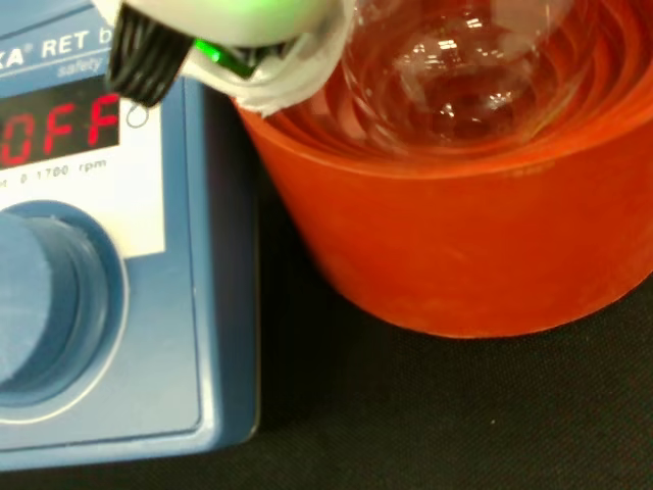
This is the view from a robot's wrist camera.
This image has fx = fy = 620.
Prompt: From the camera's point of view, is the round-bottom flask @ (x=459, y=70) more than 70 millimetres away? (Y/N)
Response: Y

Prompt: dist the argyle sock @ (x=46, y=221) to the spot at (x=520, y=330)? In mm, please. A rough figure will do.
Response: There isn't an argyle sock in this view.

